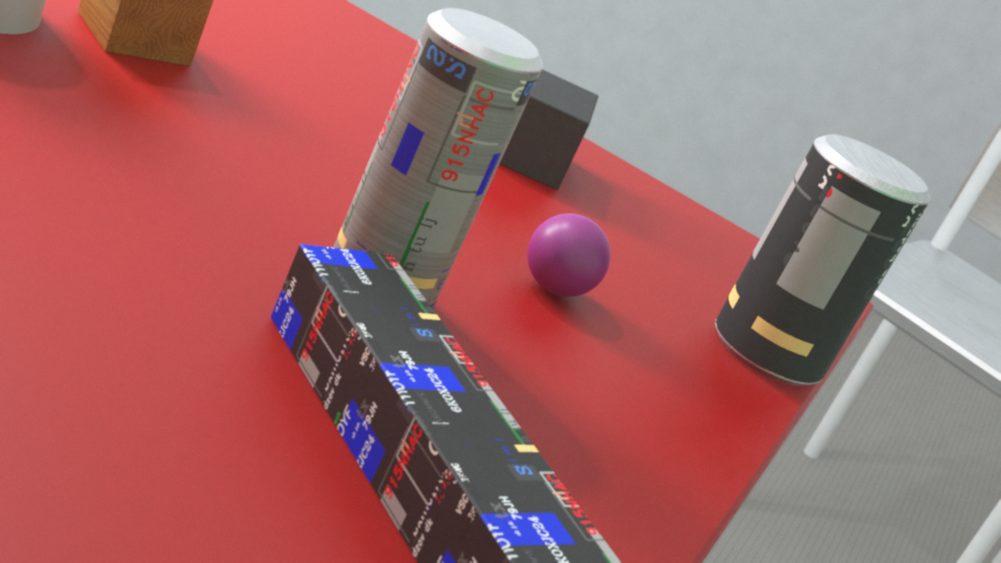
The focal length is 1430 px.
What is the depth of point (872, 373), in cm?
313.5
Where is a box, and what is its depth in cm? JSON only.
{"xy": [550, 130], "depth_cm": 86.0}
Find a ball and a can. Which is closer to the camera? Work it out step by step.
Ball: pixel (568, 255), depth ≈ 71.5 cm
Can: pixel (441, 145), depth ≈ 60.1 cm
Comparison: 60.1 < 71.5
Closer to the camera: can
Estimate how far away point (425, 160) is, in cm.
60.5
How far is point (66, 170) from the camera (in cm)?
64.2
